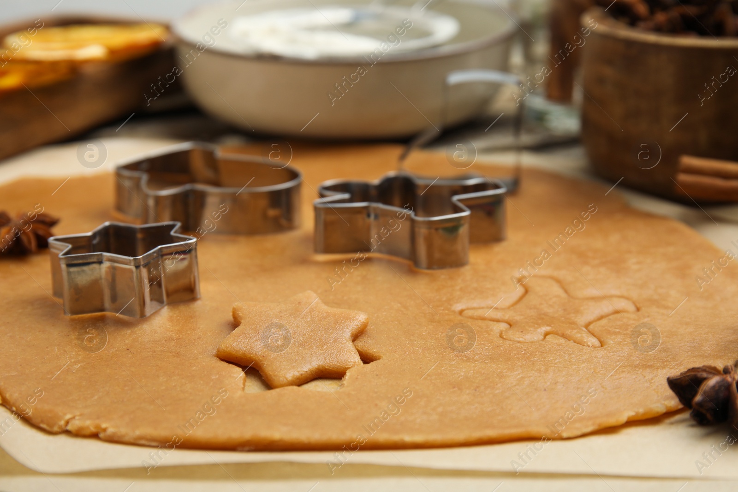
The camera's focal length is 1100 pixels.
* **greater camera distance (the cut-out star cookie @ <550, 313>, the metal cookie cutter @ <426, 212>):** The metal cookie cutter.
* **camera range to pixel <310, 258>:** 0.374 meters.
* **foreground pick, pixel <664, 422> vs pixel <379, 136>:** Pixel <664, 422>.
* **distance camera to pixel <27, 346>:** 0.320 meters.
